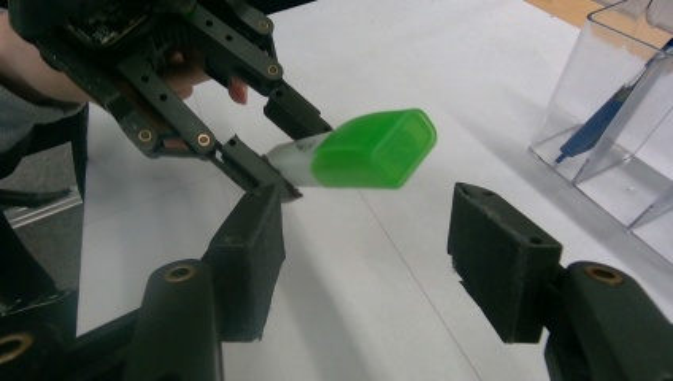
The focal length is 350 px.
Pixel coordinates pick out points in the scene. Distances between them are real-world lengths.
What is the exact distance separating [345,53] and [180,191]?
0.224 m

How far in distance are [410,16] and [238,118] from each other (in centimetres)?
24.2

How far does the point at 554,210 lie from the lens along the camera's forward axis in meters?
0.226

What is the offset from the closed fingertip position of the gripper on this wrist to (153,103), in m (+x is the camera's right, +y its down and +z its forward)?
(-0.084, -0.042, 0.028)

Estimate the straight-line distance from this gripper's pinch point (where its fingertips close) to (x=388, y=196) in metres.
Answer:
0.139

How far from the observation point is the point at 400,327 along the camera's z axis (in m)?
0.191

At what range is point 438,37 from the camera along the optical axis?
372 millimetres

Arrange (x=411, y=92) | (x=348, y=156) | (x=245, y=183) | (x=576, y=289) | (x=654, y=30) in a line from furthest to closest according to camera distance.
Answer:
(x=411, y=92) → (x=654, y=30) → (x=245, y=183) → (x=348, y=156) → (x=576, y=289)

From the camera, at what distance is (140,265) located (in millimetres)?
233

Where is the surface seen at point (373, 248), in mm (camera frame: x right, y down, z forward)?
(25, 38, 224)

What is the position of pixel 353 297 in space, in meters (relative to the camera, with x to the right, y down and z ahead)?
(0.010, 0.064, 0.205)

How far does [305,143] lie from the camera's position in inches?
5.45

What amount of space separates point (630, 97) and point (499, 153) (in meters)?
0.092

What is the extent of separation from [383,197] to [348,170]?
0.457 ft

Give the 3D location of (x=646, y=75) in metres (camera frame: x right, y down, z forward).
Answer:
(0.151, -0.056, 0.167)

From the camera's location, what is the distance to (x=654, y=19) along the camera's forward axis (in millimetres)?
200

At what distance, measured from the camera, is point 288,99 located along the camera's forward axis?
0.160 metres

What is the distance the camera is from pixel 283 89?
0.527ft

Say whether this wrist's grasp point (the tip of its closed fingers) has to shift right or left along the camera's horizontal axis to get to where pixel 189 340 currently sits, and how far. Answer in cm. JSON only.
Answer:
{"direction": "left", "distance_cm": 3.1}

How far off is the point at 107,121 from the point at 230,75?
0.780 ft

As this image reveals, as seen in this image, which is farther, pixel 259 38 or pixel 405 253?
pixel 405 253

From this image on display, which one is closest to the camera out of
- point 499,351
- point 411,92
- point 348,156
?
point 348,156

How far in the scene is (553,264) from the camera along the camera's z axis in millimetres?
68

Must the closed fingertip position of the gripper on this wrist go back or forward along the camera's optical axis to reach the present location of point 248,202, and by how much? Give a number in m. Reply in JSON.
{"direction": "back", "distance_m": 0.022}

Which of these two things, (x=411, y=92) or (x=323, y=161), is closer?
(x=323, y=161)

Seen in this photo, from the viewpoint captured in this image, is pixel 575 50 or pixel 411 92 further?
pixel 411 92
